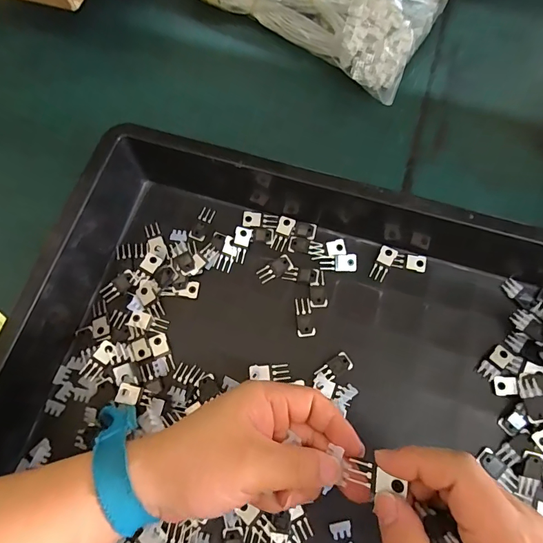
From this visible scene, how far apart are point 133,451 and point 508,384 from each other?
0.303 m

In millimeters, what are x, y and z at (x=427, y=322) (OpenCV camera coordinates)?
(141, 46, 353)

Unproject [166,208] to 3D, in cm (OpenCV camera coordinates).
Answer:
(-10.6, -6.4, 39.5)

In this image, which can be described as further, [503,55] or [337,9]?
[503,55]

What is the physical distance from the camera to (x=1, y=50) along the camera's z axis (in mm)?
461

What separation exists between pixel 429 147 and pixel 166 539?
0.439 meters

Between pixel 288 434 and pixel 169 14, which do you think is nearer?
pixel 288 434

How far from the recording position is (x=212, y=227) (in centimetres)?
38.7

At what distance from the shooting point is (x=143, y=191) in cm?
39.9

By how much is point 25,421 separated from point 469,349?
384 millimetres

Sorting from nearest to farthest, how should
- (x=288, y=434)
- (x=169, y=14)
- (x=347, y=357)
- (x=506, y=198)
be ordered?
1. (x=288, y=434)
2. (x=347, y=357)
3. (x=506, y=198)
4. (x=169, y=14)

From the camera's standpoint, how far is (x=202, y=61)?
1.563ft

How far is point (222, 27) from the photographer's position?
497mm

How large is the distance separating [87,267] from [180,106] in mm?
220

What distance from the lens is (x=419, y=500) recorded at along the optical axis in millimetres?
213

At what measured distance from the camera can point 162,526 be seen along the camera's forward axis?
304mm

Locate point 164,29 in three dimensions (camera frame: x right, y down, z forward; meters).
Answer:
(-0.133, -0.300, 0.485)

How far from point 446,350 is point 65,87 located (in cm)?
50.3

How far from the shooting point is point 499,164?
0.413m

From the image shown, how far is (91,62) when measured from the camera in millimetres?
469

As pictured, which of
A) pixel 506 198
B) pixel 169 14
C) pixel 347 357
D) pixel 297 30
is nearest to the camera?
pixel 347 357

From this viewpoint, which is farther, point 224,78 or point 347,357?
point 224,78

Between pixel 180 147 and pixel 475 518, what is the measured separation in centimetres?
32.0
